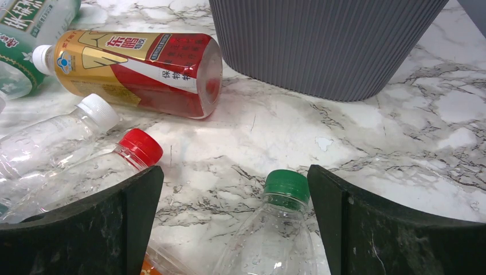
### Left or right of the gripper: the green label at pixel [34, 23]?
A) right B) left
B

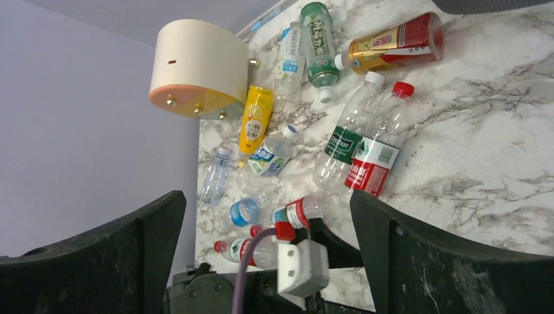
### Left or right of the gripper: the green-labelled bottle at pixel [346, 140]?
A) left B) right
B

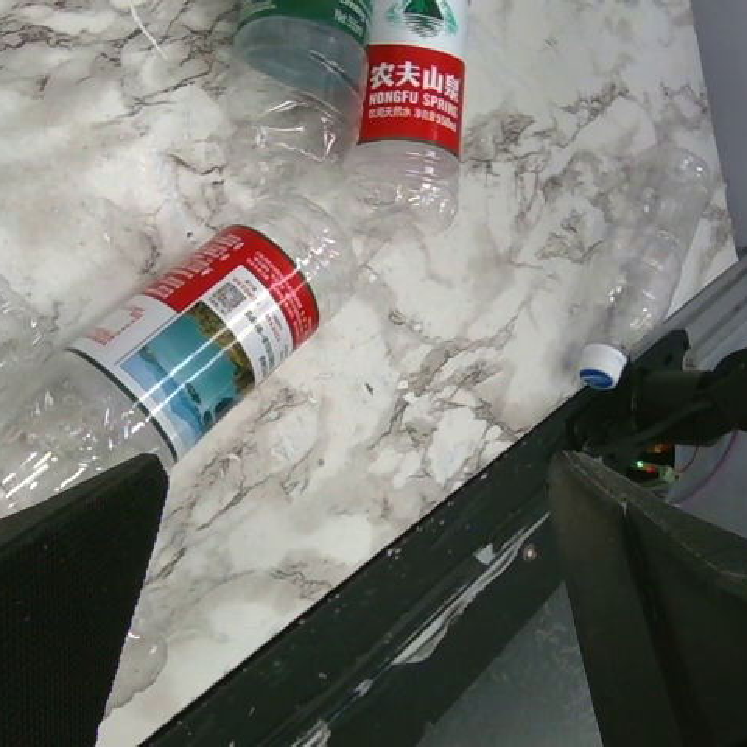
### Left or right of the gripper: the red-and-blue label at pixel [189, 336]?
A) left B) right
A

